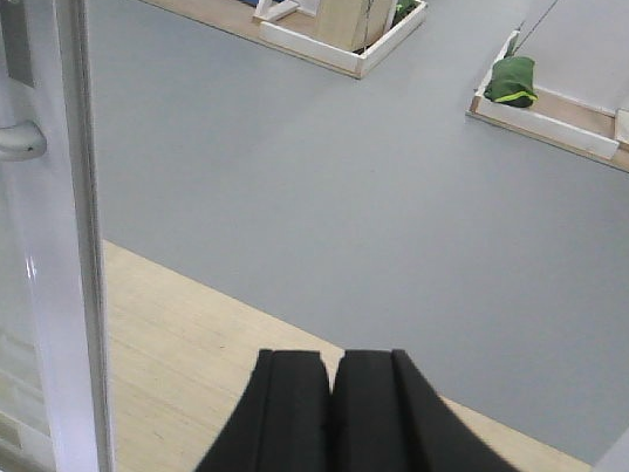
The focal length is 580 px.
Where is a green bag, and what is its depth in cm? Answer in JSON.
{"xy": [511, 81], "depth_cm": 248.1}
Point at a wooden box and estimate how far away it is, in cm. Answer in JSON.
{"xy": [355, 11], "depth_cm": 256.0}
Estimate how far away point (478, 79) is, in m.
2.898
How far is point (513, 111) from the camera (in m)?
2.500
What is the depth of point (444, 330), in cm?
149.1
